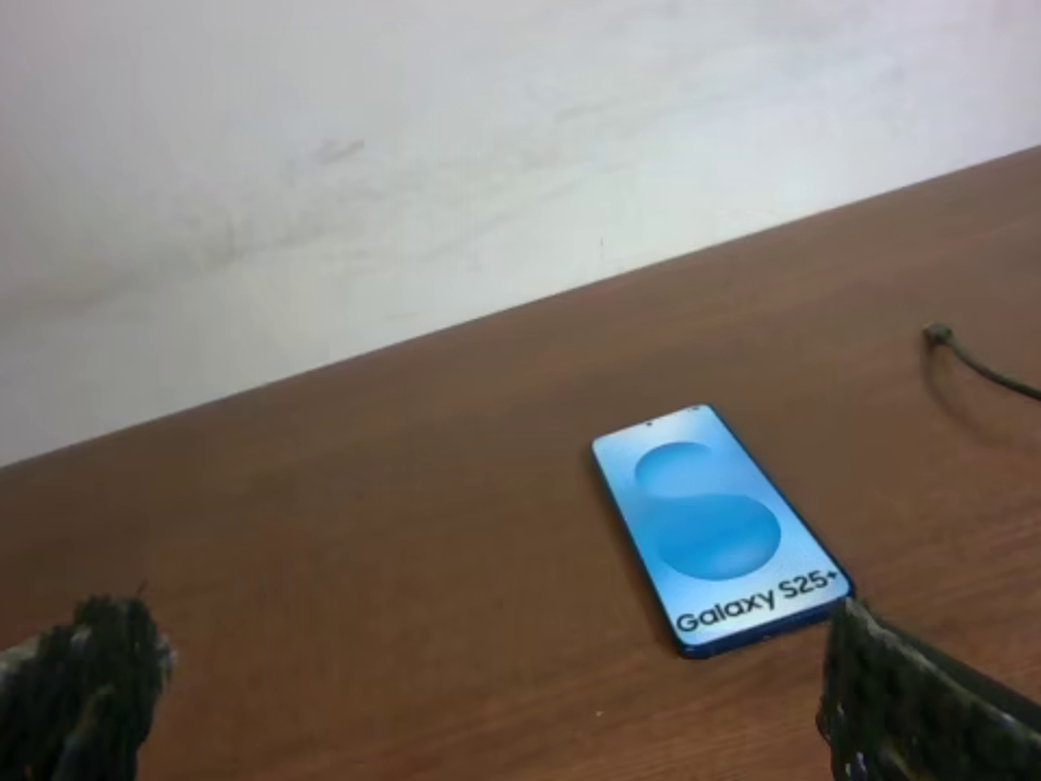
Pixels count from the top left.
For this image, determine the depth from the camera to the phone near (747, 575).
300 mm

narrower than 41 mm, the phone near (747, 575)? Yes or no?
no

